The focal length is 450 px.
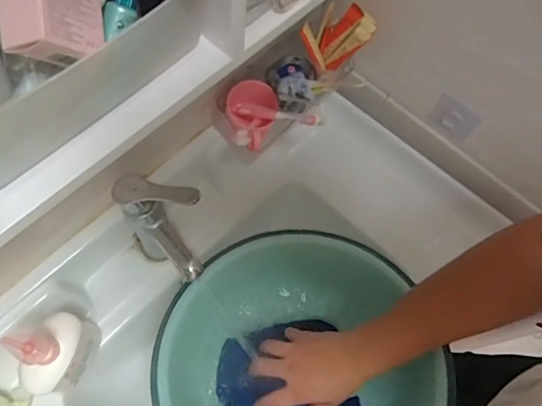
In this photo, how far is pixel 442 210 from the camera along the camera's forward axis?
755 millimetres

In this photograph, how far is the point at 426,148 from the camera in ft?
2.522

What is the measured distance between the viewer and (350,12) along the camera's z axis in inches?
26.12

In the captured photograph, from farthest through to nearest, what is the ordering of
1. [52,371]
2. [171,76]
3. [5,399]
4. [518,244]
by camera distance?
1. [5,399]
2. [52,371]
3. [518,244]
4. [171,76]

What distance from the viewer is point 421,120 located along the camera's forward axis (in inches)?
29.69

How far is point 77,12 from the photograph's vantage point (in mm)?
291

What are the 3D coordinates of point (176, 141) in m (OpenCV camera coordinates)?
(-0.146, -0.095, 0.691)

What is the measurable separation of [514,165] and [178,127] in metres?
0.486

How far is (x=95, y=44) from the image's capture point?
1.002 ft

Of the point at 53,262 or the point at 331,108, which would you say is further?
the point at 331,108

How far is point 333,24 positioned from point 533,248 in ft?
1.413

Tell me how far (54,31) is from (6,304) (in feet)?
1.475

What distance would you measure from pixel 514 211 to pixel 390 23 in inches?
13.68

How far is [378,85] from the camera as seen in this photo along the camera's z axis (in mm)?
763

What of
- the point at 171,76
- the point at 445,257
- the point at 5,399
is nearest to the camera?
the point at 171,76

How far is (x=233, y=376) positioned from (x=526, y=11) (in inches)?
22.53

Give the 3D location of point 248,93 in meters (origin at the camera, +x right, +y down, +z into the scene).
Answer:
(-0.034, -0.167, 0.688)

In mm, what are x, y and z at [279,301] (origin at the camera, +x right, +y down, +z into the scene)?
(13, 147, 676)

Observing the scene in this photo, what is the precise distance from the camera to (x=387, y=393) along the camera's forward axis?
1.940 ft

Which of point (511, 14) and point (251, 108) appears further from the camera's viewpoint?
point (251, 108)

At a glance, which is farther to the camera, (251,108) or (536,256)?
(251,108)

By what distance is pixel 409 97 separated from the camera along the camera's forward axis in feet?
2.408

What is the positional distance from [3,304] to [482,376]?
2.359ft
